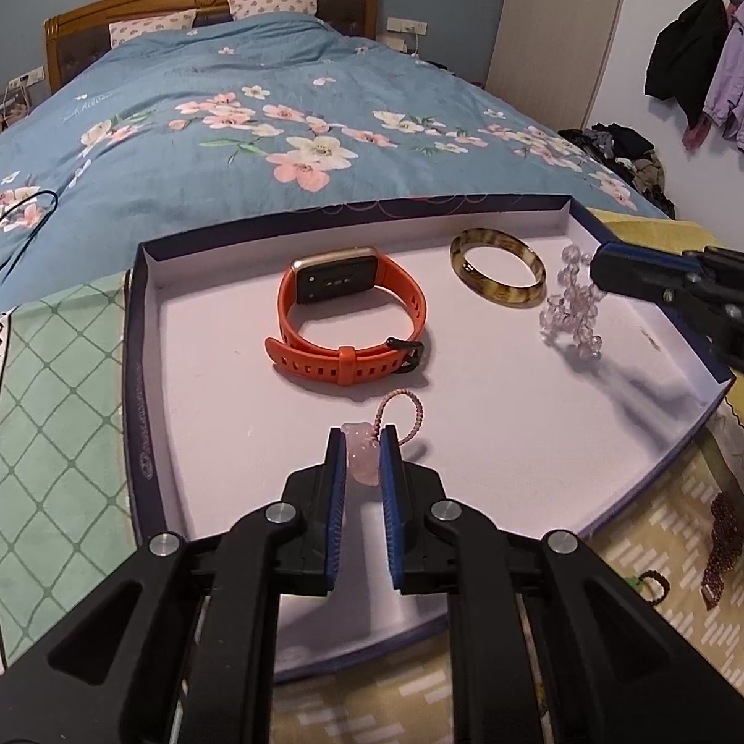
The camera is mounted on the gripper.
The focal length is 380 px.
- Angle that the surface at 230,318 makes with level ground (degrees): 1 degree
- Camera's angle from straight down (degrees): 35 degrees
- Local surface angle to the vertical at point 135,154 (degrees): 84 degrees
